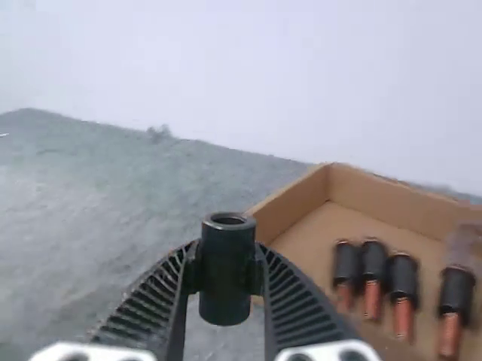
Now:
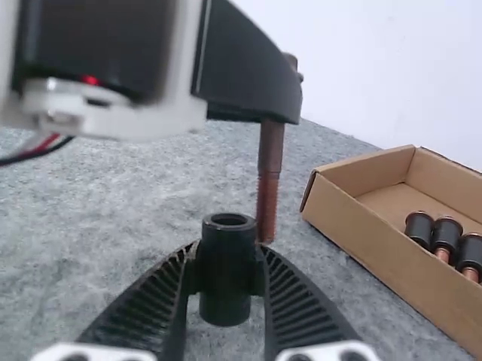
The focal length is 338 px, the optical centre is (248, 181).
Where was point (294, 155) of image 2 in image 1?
[210, 197]
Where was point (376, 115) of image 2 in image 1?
[289, 130]
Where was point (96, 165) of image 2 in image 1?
out of view
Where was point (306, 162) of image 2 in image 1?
[224, 203]
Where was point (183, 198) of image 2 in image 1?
[80, 300]
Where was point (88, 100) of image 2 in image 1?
moved
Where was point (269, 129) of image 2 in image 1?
moved
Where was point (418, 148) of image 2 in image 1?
[330, 165]
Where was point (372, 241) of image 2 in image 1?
hidden
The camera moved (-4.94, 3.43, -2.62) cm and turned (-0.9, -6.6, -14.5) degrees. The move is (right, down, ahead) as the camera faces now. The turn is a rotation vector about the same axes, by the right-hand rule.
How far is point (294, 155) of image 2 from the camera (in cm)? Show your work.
Same point in image 1: (210, 197)
Lens distortion: small
With the camera's turn undone = (210, 197) rotated by (0.9, 6.6, 14.5) degrees = (247, 187)
Disparity in x = 247 - 294 = -47 px
Pixels from centre = 247 - 248 = -1 px
Depth = (focal length × move right - pixels from centre × move ahead) / disparity = (338 × (-4.94) - (-1) × (-2.62)) / (-47) = (-1669.72 - 2.62) / (-47) = -1672.34 / (-47) = 35.6 cm
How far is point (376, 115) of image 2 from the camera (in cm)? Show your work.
Same point in image 1: (289, 130)
Lens distortion: small
With the camera's turn undone = (289, 130) rotated by (0.9, 6.6, 14.5) degrees = (342, 141)
Disparity in x = 342 - 376 = -34 px
Pixels from centre = 342 - 248 = 94 px
Depth = (focal length × move right - pixels from centre × move ahead) / disparity = (338 × (-4.94) - 94 × (-2.62)) / (-34) = (-1669.72 - (-246.28)) / (-34) = -1423.44 / (-34) = 41.9 cm
